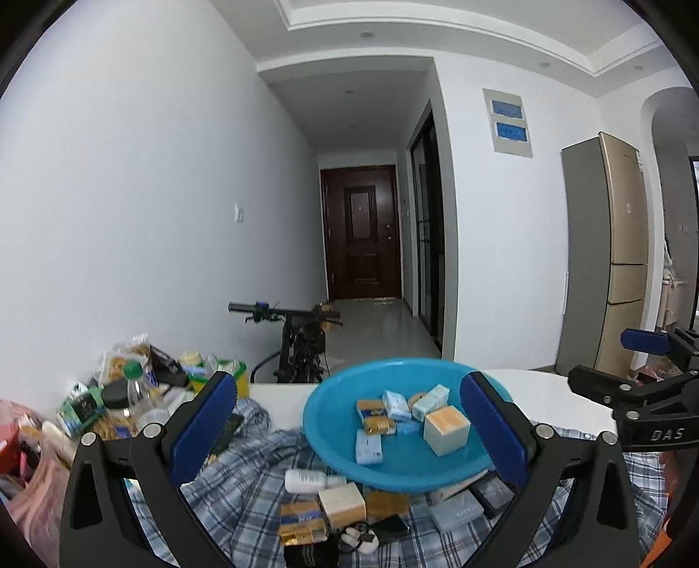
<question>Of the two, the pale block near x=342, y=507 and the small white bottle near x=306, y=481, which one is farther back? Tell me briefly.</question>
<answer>My answer is the small white bottle.</answer>
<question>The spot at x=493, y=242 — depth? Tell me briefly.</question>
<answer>I'd say 153.2 cm.</answer>
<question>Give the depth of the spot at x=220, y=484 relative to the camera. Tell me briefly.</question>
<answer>29.4 cm.</answer>
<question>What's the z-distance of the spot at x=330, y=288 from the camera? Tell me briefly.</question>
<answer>I'd say 451.4 cm.</answer>
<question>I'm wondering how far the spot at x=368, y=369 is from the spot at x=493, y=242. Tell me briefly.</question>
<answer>Around 141.9 cm, point to point.</answer>
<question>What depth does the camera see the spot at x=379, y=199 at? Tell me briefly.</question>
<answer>The depth is 409.7 cm.</answer>
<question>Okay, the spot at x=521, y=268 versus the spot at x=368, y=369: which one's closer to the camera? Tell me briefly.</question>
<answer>The spot at x=368, y=369 is nearer the lens.</answer>
